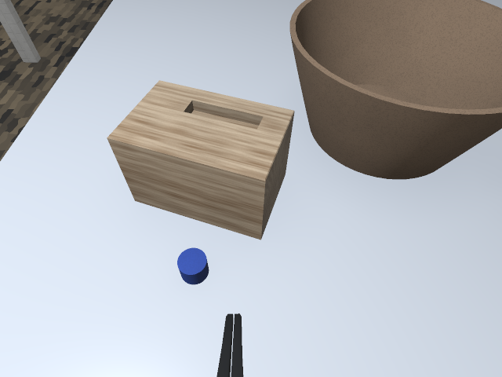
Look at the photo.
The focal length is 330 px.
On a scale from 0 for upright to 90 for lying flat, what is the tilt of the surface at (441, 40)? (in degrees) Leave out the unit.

17

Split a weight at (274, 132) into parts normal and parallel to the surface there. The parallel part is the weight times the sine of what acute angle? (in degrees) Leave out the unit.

0

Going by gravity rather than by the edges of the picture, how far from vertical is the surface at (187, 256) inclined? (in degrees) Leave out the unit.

90

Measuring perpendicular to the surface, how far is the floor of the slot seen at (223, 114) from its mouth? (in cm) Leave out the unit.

0.7

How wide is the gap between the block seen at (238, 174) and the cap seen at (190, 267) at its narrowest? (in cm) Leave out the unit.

2.5

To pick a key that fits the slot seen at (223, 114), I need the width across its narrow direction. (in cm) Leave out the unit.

1.2

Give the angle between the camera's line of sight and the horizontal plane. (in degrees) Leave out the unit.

51

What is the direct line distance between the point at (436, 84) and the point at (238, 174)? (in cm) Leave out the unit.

21.7

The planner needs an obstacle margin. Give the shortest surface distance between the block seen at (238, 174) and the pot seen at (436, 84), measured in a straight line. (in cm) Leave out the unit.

2.1

